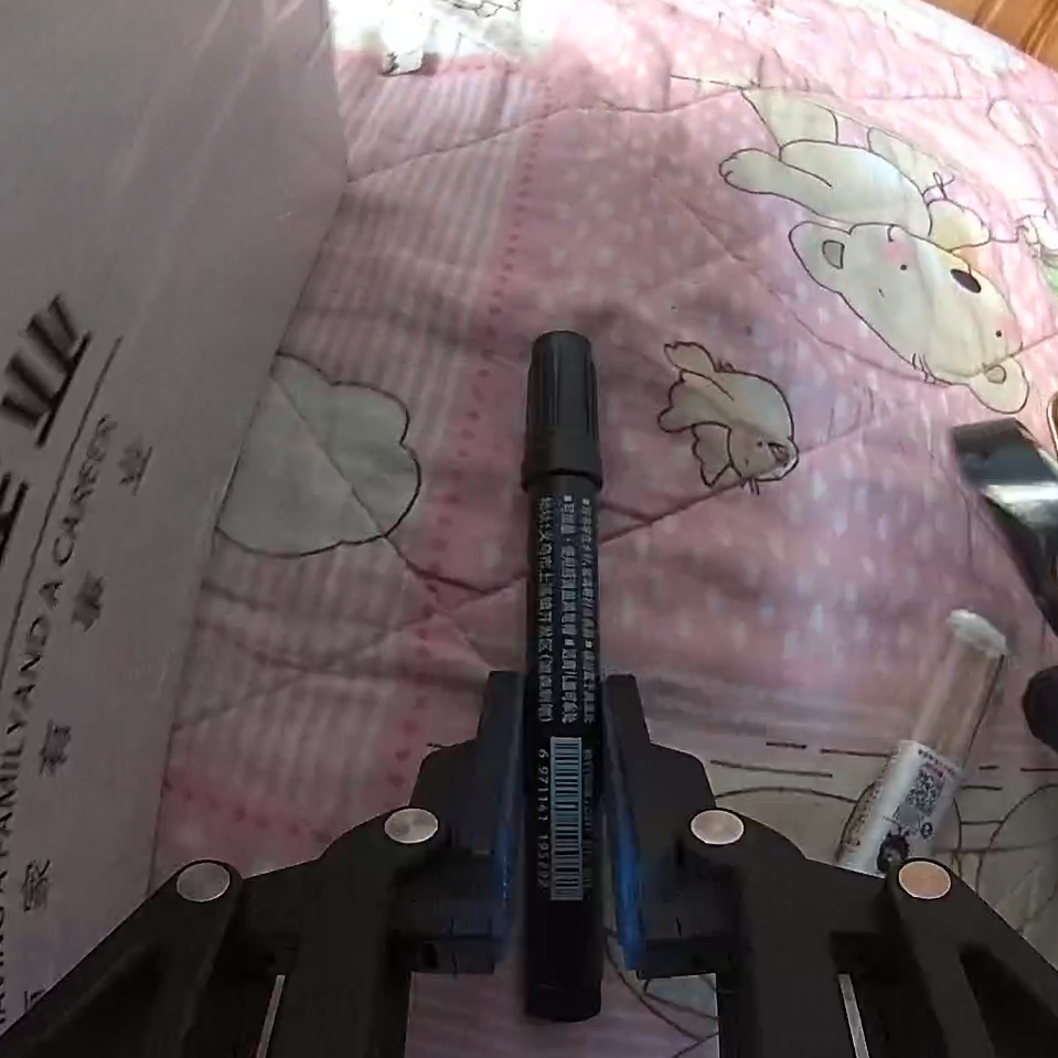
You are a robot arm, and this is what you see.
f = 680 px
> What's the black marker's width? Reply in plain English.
Just about 1.3 cm.
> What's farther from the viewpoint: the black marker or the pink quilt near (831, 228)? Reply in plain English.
The more distant is the pink quilt.
